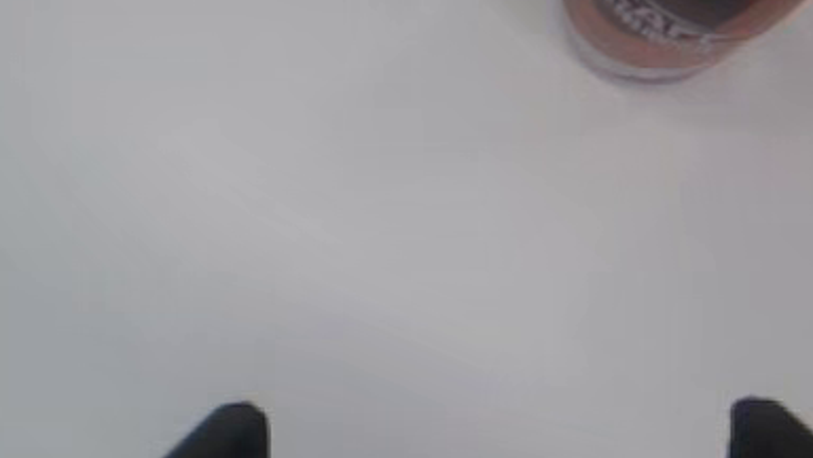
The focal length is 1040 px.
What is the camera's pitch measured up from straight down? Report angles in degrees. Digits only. 6
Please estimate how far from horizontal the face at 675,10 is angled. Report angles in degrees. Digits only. 84
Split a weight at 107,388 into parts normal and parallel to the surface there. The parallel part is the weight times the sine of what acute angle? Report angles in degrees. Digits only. 0
